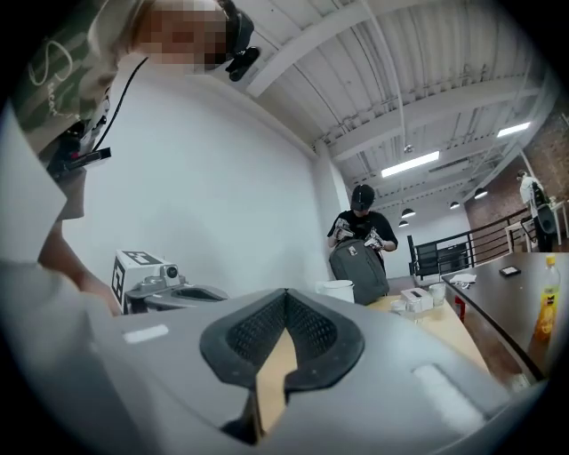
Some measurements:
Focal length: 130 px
Operator: Verify: the spot at pixel column 210, row 214 has smaller depth from the camera than the spot at pixel column 276, row 279. Answer yes or no.
Robot: Yes
Operator: How far does the spot at pixel column 184, row 121 sit from the spot at pixel column 290, row 261? Answer in a sentence.
Robot: The vector from the spot at pixel column 290, row 261 to the spot at pixel column 184, row 121 has a length of 133.6 centimetres.
Operator: Please verify whether the lens is less than 180 centimetres from the spot at pixel column 204, row 151. Answer yes or no.
Robot: Yes
Operator: depth from camera for the spot at pixel column 290, row 261
Answer in a sentence.
Robot: The spot at pixel column 290, row 261 lies at roughly 109.2 centimetres from the camera.
Operator: So how far away from us is the spot at pixel column 197, row 181 in this picture? Answer in a sentence.
Robot: The camera sees the spot at pixel column 197, row 181 at a depth of 68.2 centimetres.
Operator: From the camera's point of view, is the spot at pixel column 184, row 121 more than 40 centimetres away? Answer yes or no.
Robot: Yes
Operator: distance camera the spot at pixel column 257, row 147
Answer in a sentence.
Robot: In camera coordinates, the spot at pixel column 257, row 147 has a depth of 116.3 centimetres.
Operator: Estimate how far the spot at pixel column 257, row 147 lies from the spot at pixel column 197, row 181 in the physical scene. Answer in a sentence.
Robot: The spot at pixel column 257, row 147 lies at a distance from the spot at pixel column 197, row 181 of about 72.6 centimetres.
